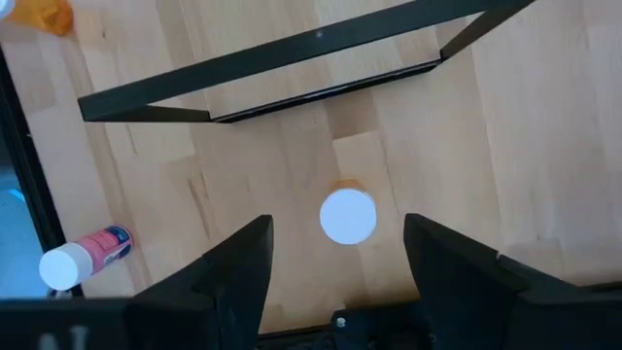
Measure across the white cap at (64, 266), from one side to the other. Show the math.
Actual size: about 3.6 cm
Edge pixels: (56, 248), (74, 285)
Size in the image = sqrt((74 - 56)^2 + (285 - 248)^2) = 41 px
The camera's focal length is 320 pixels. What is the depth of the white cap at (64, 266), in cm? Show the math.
Distance from the camera = focal length * actual size / size in the image = 320 * 3.6 / 41 = 28.1 cm
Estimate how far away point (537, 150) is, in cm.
29.1
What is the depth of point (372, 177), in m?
0.31
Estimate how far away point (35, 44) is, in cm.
34.2
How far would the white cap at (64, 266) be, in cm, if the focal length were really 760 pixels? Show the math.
Distance from the camera = focal length * actual size / size in the image = 760 * 3.6 / 41 = 66.7 cm
